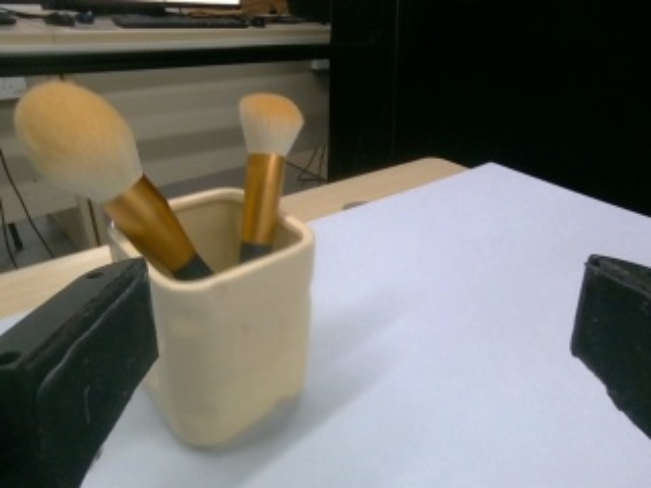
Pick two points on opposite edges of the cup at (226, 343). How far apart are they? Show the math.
Real size: about 13.7 cm
Edges: (221, 443), (235, 189)
Size in the image = sqrt((235 - 221)^2 + (443 - 189)^2) = 254 px
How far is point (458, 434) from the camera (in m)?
0.251
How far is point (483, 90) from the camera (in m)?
1.185
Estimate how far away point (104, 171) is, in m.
0.186
